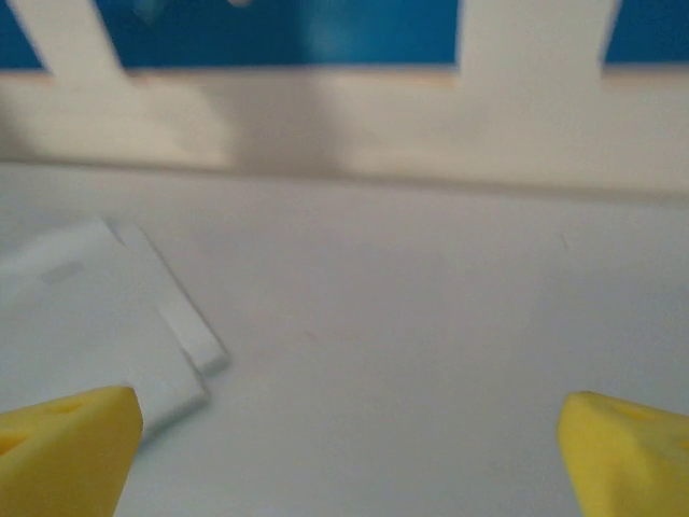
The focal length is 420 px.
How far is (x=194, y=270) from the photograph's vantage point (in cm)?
43.1

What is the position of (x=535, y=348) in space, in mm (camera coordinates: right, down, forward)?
(147, 68, 321)

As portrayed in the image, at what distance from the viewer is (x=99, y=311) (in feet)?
1.317

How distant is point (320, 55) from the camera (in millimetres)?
445

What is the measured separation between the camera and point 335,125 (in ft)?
1.620

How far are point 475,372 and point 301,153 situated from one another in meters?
0.343

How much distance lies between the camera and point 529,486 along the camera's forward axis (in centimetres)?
25.0

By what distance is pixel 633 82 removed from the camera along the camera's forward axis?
37.8cm

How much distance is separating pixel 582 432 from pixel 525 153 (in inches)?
16.48

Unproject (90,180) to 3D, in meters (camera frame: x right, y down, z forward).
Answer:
(-0.363, -0.113, 0.606)

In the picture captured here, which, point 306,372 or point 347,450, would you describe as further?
point 306,372

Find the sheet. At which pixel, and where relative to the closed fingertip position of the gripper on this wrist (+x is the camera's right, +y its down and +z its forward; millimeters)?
(97,323), offset (-229, 27, 296)

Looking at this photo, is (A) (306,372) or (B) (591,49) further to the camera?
(B) (591,49)

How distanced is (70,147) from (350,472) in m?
0.652

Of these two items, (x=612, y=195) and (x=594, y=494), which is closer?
(x=594, y=494)

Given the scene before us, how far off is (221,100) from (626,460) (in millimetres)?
539

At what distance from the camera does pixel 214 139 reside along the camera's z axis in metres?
0.559

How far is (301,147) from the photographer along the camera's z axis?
526 mm
